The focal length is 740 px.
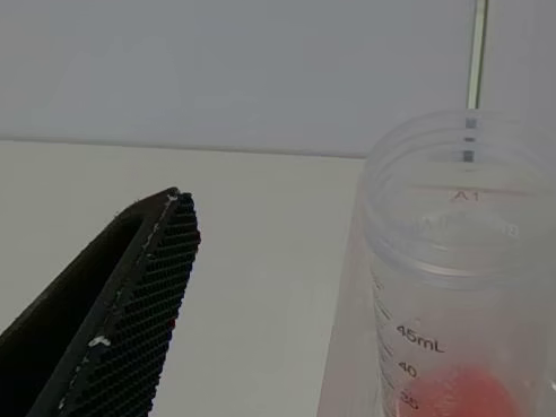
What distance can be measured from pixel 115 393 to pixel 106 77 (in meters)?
0.216

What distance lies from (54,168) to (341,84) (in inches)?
4.68

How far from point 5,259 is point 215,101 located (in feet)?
0.304

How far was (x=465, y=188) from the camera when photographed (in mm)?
235

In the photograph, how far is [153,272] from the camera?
0.113 metres

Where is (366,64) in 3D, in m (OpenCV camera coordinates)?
(0.033, -0.052, 0.267)

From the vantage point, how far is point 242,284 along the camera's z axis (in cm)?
25.3

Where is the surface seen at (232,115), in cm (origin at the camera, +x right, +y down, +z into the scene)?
(-1.6, -3.6, 29.6)

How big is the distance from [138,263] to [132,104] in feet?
0.661

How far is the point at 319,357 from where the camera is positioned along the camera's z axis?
8.94 inches

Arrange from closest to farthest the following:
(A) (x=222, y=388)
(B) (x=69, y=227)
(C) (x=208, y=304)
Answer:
(A) (x=222, y=388)
(C) (x=208, y=304)
(B) (x=69, y=227)

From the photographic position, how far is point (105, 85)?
0.299 meters

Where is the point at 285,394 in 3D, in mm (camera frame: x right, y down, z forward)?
(3, 55, 218)

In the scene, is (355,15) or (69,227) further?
(69,227)

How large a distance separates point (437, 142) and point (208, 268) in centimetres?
9.1

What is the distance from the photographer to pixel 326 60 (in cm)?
27.0

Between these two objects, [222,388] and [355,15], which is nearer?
[222,388]

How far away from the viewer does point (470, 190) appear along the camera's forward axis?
0.768 ft

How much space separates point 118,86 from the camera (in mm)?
298

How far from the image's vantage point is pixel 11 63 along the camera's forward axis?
30.1 cm

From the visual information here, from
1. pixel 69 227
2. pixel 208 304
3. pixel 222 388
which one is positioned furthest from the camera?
pixel 69 227

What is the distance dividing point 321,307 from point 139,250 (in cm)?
13.7
